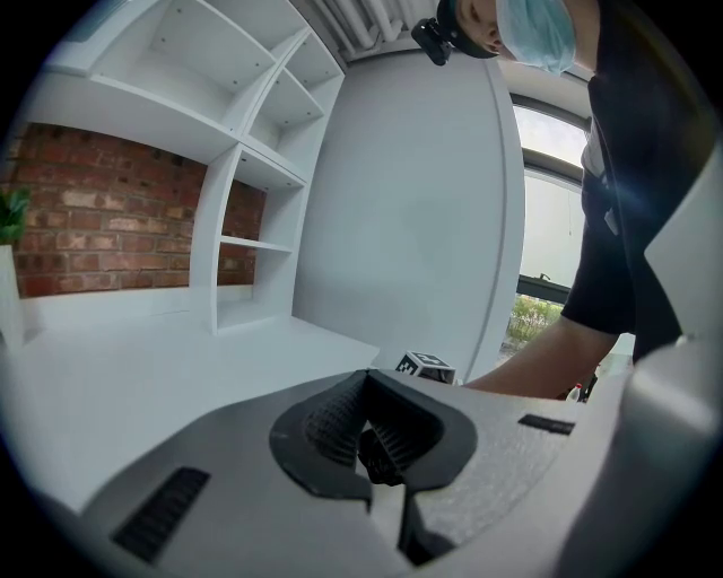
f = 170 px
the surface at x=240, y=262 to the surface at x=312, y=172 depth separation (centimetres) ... 11.2
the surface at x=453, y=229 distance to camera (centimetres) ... 70.0
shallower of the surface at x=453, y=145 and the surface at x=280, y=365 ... surface at x=280, y=365
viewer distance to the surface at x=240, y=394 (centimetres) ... 23.1
